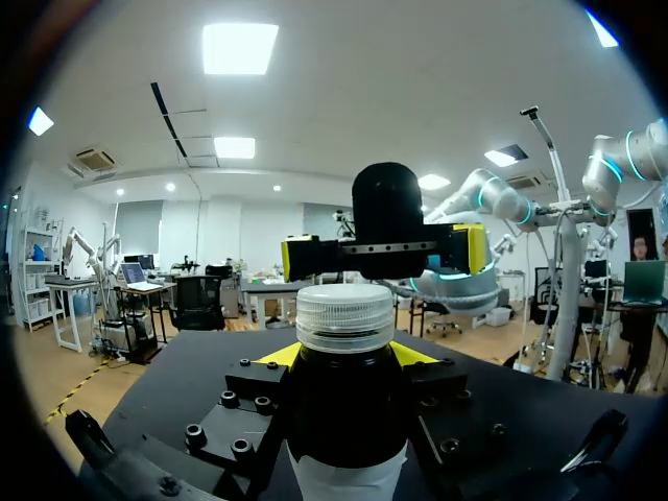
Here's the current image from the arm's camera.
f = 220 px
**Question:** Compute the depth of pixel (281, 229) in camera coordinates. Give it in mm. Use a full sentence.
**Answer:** The distance from the camera to pixel (281, 229) is 4248 mm.

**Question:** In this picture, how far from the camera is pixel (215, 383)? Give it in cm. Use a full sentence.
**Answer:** In camera coordinates, pixel (215, 383) has a depth of 30.7 cm.

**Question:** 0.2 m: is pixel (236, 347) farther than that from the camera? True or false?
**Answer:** true

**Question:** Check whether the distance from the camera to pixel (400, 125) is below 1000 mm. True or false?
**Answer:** false

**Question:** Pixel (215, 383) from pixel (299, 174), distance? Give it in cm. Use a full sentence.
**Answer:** The segment joining pixel (215, 383) and pixel (299, 174) has a length of 328.8 cm.

